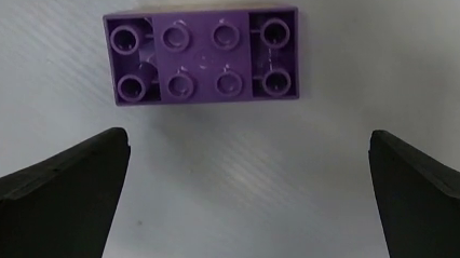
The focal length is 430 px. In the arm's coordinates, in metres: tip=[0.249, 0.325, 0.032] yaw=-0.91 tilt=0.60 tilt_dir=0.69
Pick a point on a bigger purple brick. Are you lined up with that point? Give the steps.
Bigger purple brick: at (192, 54)
Where the gripper would land, going straight down: (249, 122)
Offset right in the image ~ -0.017 m
Offset up in the image ~ 0.031 m
Image right, in the arm's axes = (cos(yaw), sin(yaw)) = (cos(-0.91), sin(-0.91)) = (0.614, -0.790)
Image up, in the arm's axes = (-sin(yaw), cos(yaw)) = (0.790, 0.614)
Move = offset right * image right + offset up * image up = -0.017 * (0.614, -0.790) + 0.031 * (0.790, 0.614) = (0.014, 0.032) m
Target = tip + move = (0.249, 0.325) + (0.014, 0.032) = (0.263, 0.357) m
Distance to move = sqrt(0.014**2 + 0.032**2) = 0.035 m
Lined up (within 0.02 m)? 0.035 >= 0.02, so no
